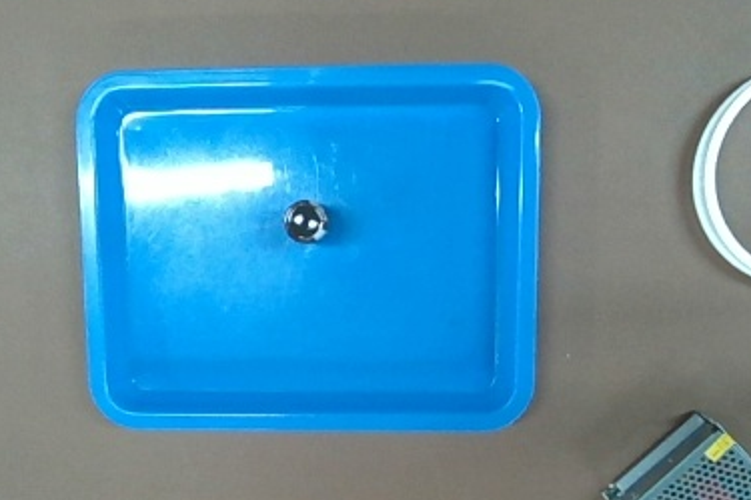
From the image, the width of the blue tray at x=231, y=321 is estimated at 334 mm.
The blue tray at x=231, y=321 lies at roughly 605 mm from the camera.
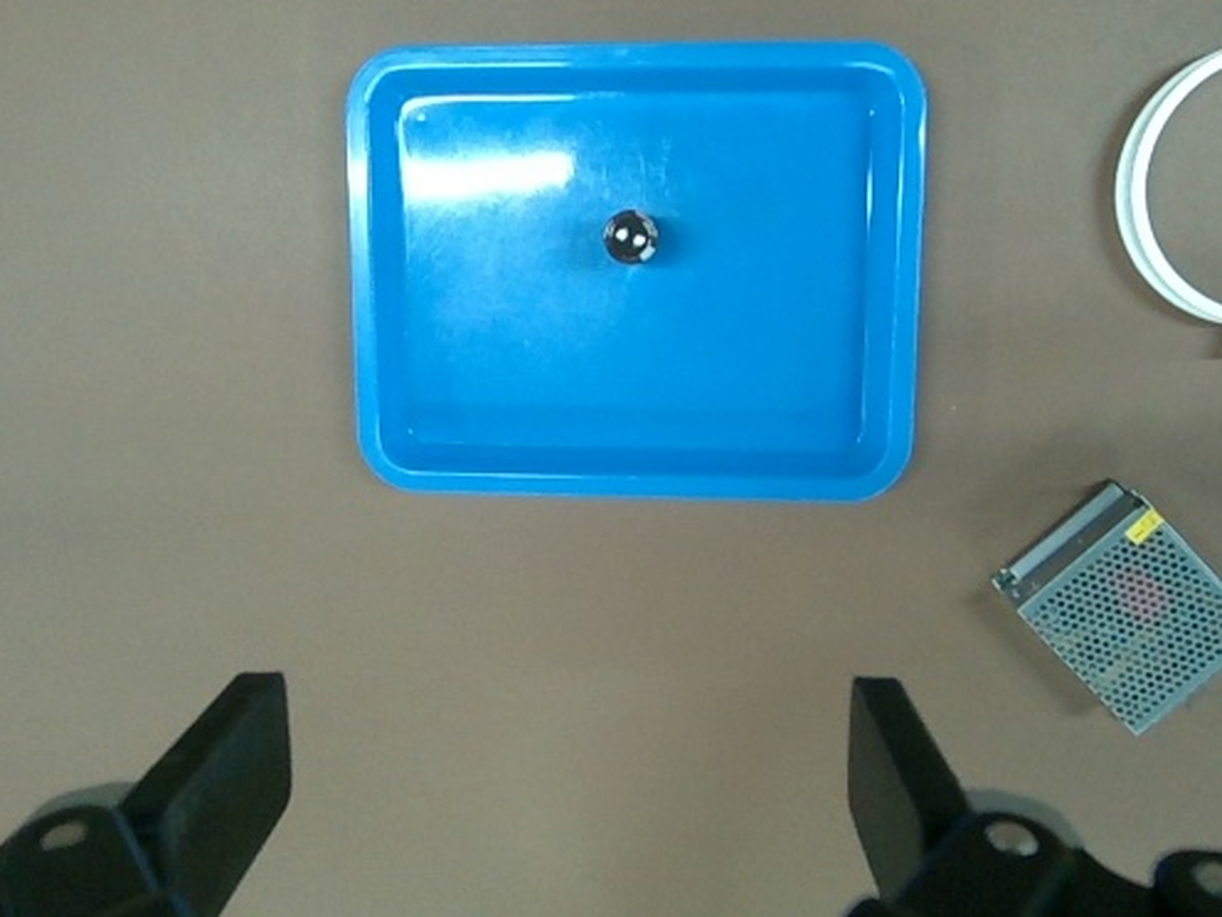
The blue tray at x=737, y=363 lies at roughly 592 mm from the camera.
